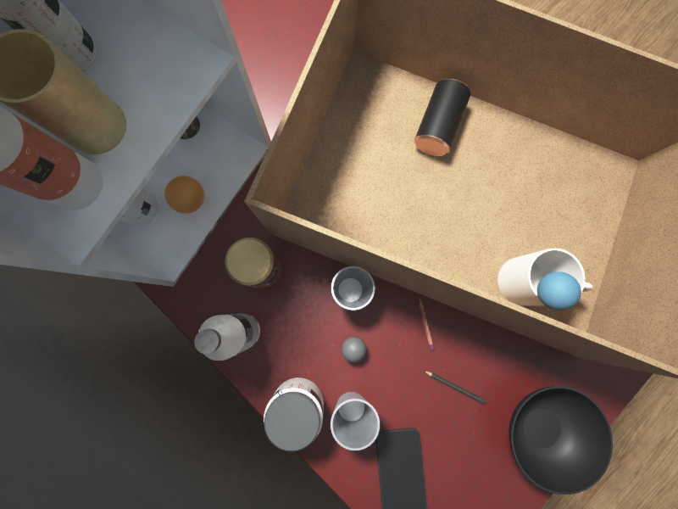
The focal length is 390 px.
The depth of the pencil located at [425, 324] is 69.1 cm.
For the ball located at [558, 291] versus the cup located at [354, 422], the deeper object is the cup.
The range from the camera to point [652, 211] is 65.5 cm.
